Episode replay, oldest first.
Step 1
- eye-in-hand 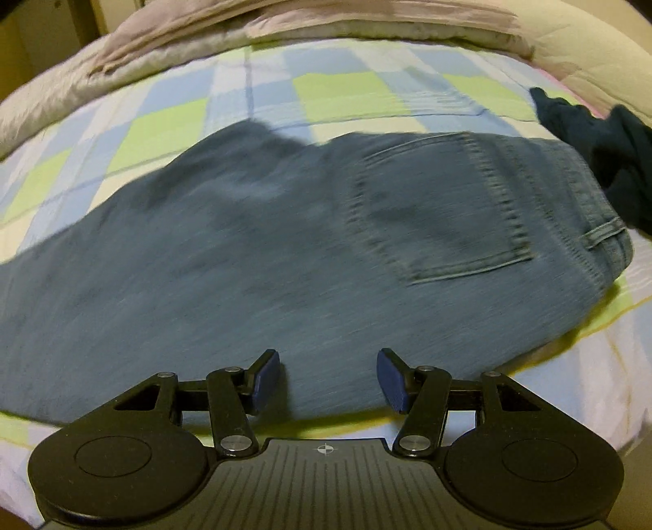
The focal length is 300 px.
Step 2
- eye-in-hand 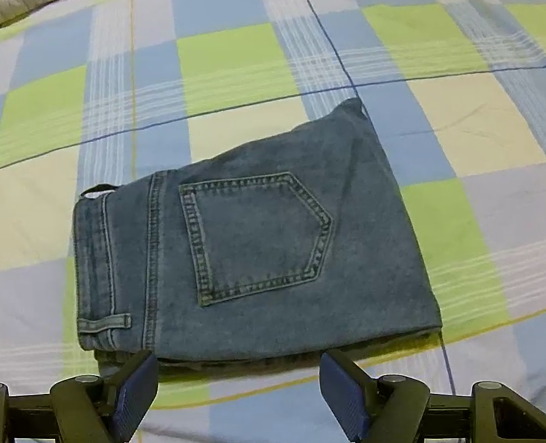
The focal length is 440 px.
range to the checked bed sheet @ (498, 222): 43.4 centimetres.
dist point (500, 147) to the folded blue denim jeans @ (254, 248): 32.9 centimetres.
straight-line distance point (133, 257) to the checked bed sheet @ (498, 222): 37.6 centimetres.
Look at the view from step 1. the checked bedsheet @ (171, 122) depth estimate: 38.7 centimetres.
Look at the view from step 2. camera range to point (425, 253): 42.1 centimetres.
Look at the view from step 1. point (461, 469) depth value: 5.0 centimetres.
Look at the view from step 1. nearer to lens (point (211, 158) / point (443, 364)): Point (443, 364).
